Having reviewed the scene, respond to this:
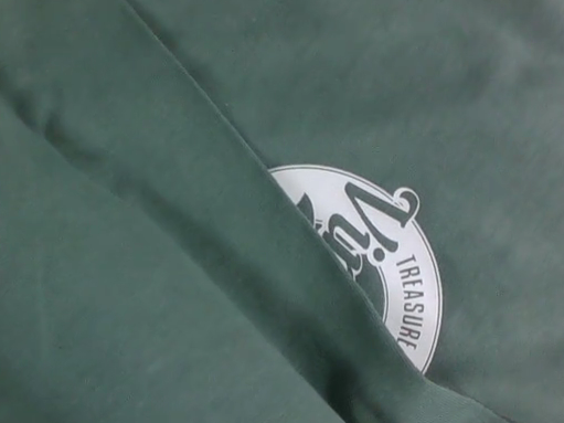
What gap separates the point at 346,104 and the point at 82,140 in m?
0.080

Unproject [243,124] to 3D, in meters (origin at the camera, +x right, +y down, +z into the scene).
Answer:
(-0.012, -0.026, 0.305)

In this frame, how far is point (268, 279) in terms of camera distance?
29.4 cm

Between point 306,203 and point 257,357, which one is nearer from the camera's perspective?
point 257,357

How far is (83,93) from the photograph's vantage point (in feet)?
0.989

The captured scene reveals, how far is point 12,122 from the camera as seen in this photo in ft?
0.946

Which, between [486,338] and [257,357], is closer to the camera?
[257,357]

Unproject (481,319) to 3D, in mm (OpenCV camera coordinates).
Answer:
(59, 32, 299)

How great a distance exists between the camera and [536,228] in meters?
0.305

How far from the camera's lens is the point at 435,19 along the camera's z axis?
31.5cm

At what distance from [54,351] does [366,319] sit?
8.9 cm

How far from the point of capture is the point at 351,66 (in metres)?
0.310

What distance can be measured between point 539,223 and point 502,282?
21 millimetres

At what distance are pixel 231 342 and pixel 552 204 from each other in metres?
0.111

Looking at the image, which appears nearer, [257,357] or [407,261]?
[257,357]

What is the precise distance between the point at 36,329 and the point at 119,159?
0.065m

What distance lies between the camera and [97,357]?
25.4 centimetres

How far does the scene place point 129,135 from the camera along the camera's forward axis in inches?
11.80

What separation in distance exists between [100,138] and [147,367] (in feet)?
0.258

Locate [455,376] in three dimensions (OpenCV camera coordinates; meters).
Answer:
(0.051, 0.049, 0.294)

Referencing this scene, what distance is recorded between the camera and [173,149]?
30.0 centimetres
